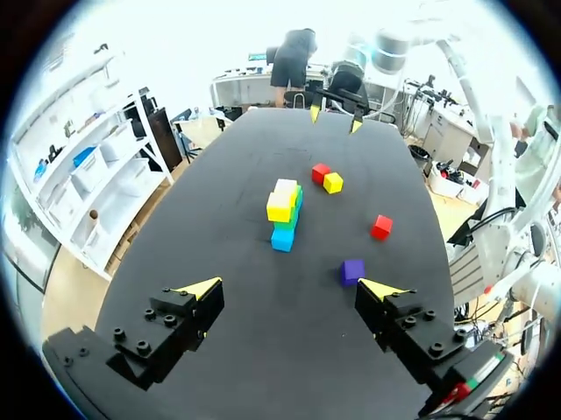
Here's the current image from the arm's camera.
> The yellow cube at pixel 279,206: how wide?
3.2 centimeters.
> Which has the larger distance to the camera, the yellow cube at pixel 279,206 or the red cube at pixel 380,229?
The red cube.
> For my depth test, please say which of the blue cube at pixel 283,236 and the purple cube at pixel 353,271 is the farther object.
The blue cube.
